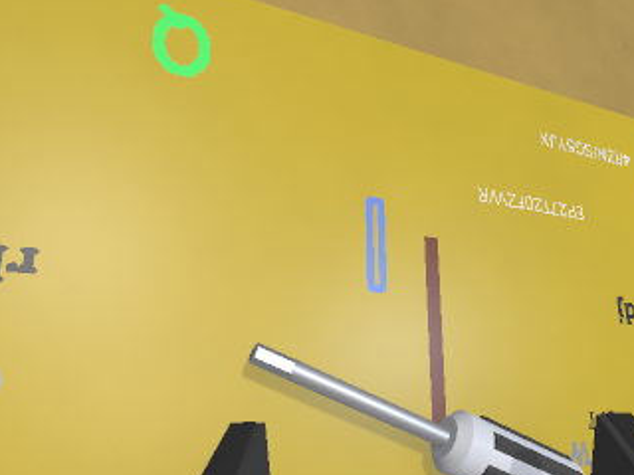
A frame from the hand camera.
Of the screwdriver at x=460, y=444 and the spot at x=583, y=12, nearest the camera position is the screwdriver at x=460, y=444.
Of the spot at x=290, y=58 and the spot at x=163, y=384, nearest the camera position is the spot at x=163, y=384.
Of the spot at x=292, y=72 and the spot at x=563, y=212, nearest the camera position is the spot at x=292, y=72.
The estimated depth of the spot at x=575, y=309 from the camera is 184 millimeters.
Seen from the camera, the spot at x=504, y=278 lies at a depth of 176 millimeters.
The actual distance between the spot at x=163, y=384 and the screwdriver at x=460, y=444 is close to 75 millimeters.
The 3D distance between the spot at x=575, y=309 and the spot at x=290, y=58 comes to 127 millimeters.
